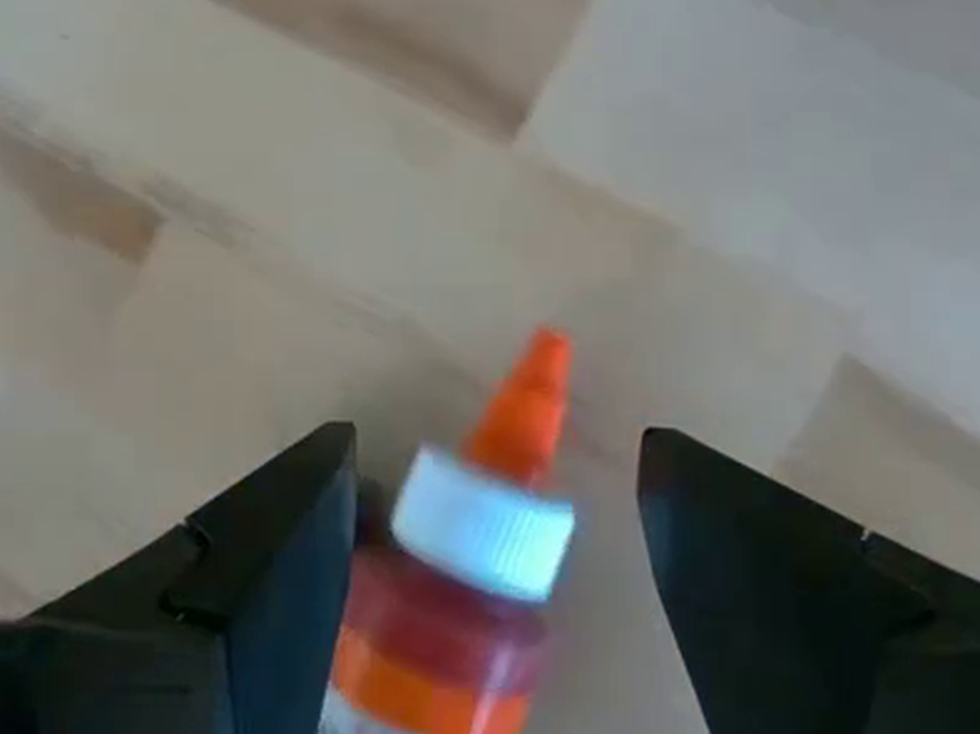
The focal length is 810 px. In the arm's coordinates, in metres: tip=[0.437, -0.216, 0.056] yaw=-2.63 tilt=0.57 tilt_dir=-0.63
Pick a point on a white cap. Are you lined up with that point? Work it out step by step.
White cap: pixel (478, 528)
Where the gripper would land: (529, 467)
Gap right in the picture ~ -0.007 m
Gap up in the picture ~ -0.008 m
Picture right, in the arm's axes = (cos(yaw), sin(yaw)) = (cos(-2.63), sin(-2.63)) = (-0.872, -0.490)
Picture up, in the arm's axes = (-sin(yaw), cos(yaw)) = (0.490, -0.872)
Move = gap right * picture right + gap up * picture up = -0.007 * (-0.872, -0.490) + (-0.008) * (0.490, -0.872) = (0.002, 0.010) m
Goal = tip + move = (0.437, -0.216) + (0.002, 0.010) = (0.439, -0.206) m
Distance to move = sqrt(0.002**2 + 0.010**2) = 0.010 m
Lined up (within 0.02 m)? 0.010 < 0.02, so yes
